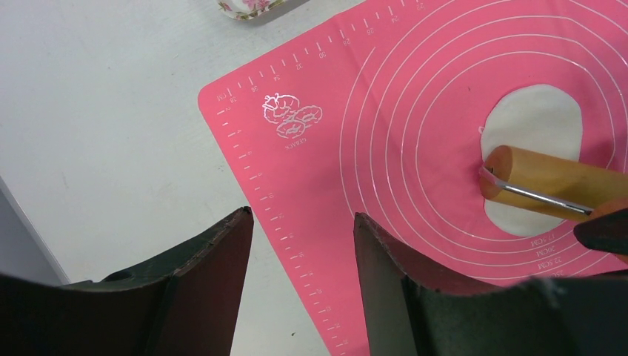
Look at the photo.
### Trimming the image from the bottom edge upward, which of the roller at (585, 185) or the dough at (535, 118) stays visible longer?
The dough

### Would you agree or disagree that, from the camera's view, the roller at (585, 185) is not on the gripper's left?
Agree

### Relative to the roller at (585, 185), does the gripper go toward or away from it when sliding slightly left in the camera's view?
Away from

